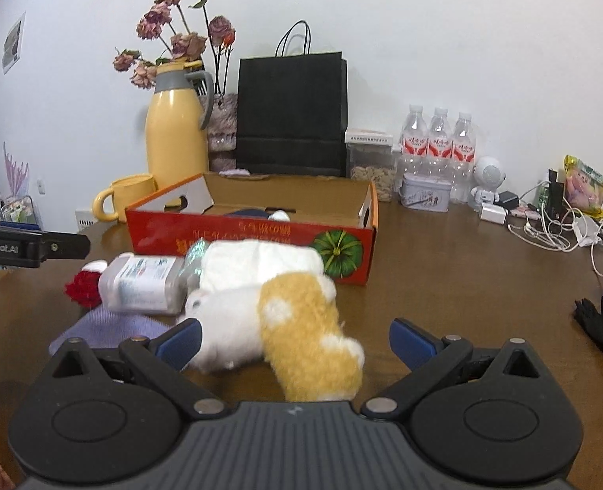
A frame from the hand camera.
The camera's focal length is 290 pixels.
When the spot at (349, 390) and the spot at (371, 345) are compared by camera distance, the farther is the spot at (371, 345).
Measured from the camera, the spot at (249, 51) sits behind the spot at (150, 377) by 594 millimetres.
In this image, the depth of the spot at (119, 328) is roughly 235 millimetres.
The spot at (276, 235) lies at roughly 312 millimetres from the camera.
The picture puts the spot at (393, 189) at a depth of 613 millimetres.
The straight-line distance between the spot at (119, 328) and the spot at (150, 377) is 224 millimetres.
